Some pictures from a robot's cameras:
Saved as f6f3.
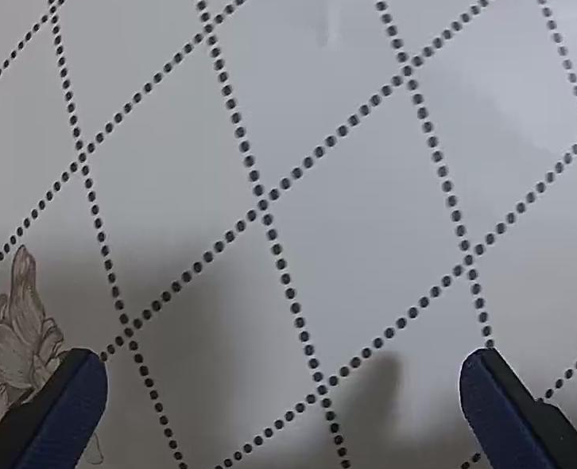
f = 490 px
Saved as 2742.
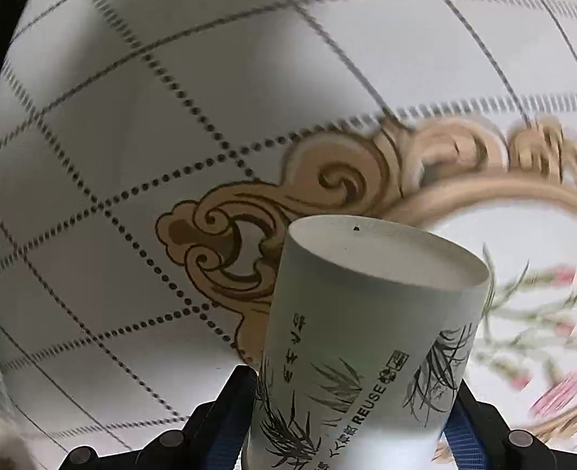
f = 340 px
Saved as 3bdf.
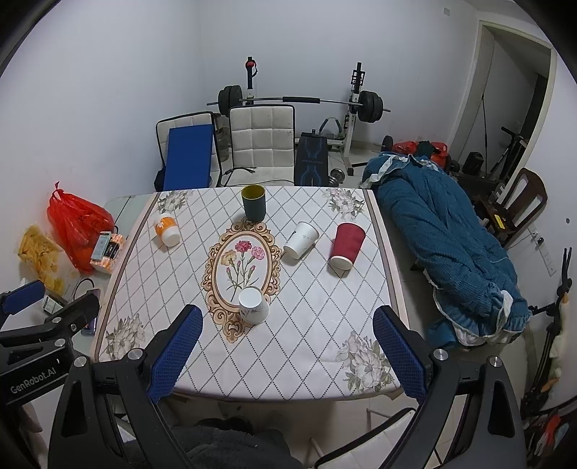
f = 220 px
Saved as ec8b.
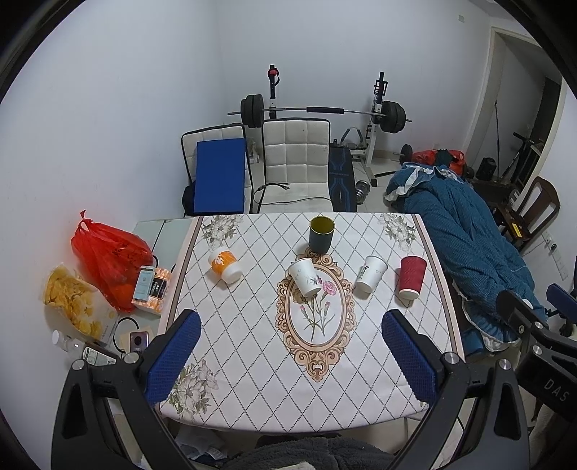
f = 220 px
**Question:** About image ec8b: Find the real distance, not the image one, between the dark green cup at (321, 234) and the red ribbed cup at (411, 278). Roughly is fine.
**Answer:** ~31 centimeters

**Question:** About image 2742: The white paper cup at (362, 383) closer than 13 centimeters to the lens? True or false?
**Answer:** True

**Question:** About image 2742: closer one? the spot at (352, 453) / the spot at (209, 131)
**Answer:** The spot at (352, 453)

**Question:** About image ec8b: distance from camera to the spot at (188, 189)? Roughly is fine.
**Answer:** ~133 centimeters

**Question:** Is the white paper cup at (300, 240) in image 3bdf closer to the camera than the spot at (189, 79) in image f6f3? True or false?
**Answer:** False

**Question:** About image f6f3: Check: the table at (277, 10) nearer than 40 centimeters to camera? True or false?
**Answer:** True

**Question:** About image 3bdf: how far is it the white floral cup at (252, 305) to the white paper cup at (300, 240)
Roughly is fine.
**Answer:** ~25 centimeters

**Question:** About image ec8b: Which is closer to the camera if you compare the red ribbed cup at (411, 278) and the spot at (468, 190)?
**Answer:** The red ribbed cup at (411, 278)

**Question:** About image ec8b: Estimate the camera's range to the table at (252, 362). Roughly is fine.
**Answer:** ~49 centimeters

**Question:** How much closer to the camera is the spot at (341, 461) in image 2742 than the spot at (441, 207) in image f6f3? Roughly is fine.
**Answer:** 11 centimeters

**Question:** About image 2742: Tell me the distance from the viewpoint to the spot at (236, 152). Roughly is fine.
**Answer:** ~11 centimeters

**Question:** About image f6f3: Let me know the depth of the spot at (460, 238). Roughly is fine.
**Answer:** ~17 centimeters

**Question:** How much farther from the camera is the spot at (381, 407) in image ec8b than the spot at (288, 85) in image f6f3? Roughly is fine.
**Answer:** 22 centimeters

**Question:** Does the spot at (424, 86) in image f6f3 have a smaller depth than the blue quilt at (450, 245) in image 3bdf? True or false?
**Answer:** True

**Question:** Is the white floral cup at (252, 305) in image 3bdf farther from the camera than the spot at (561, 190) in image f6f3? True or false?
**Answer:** True

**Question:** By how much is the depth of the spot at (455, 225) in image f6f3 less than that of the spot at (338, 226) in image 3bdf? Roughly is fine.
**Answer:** 50 centimeters

